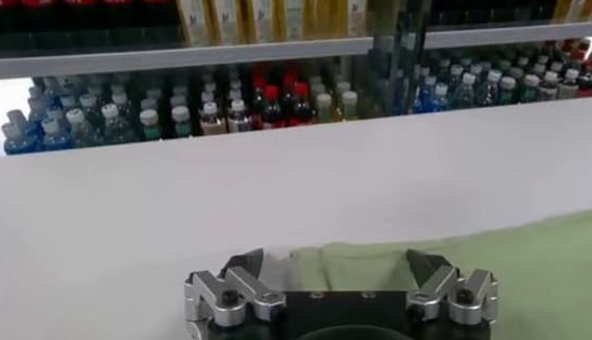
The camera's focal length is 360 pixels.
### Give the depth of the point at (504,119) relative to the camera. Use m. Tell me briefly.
About 0.363 m.

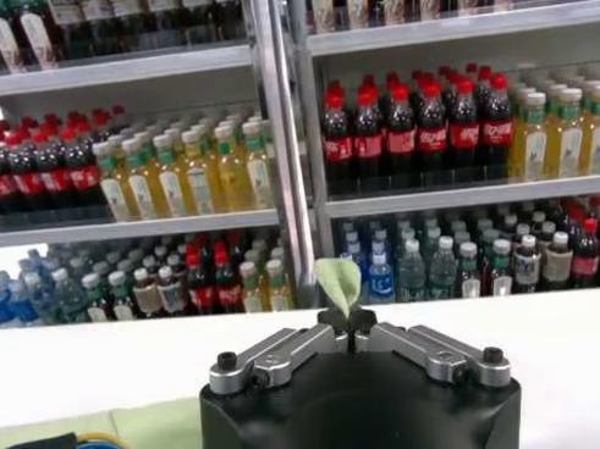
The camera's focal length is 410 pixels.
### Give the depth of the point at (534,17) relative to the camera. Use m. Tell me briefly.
About 0.761 m.

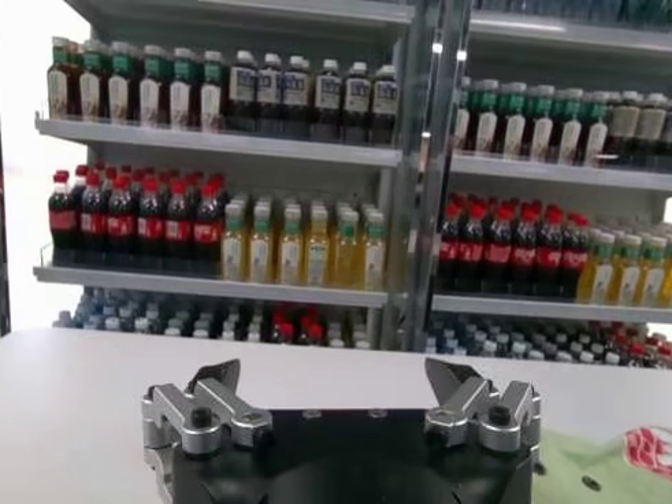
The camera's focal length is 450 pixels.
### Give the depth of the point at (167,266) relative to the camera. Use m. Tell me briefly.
About 1.123 m.

